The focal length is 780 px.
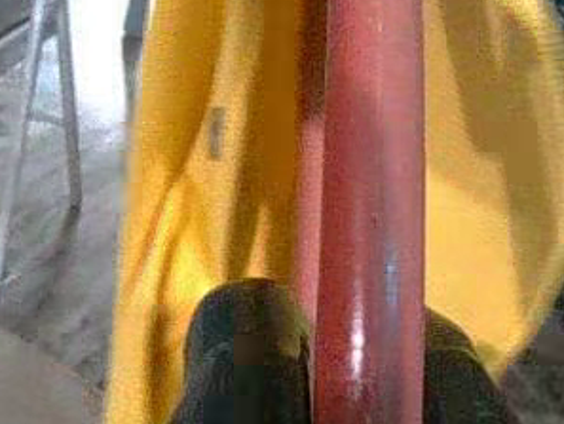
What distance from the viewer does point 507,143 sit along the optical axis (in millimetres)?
126

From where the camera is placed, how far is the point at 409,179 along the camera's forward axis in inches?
2.59

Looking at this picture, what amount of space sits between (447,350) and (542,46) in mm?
58

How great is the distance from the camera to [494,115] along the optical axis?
0.412 ft

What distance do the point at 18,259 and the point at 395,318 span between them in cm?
118.6

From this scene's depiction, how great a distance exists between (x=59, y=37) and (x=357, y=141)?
43.15 inches

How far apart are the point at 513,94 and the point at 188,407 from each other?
7.6 cm

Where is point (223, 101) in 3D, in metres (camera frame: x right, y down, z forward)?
(-0.010, -0.019, 0.136)

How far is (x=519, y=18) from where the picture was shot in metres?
0.117

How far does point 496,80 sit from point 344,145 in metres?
0.063

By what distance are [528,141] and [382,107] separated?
0.207ft

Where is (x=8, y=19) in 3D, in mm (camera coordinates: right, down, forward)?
(-342, -238, 976)

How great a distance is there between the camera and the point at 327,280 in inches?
2.58

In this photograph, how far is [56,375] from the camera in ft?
3.267

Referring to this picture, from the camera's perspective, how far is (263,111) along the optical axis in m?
0.135

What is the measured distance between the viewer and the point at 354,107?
0.069m

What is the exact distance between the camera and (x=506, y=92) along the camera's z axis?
123mm

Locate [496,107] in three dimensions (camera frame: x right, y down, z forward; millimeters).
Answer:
(34, -16, 125)
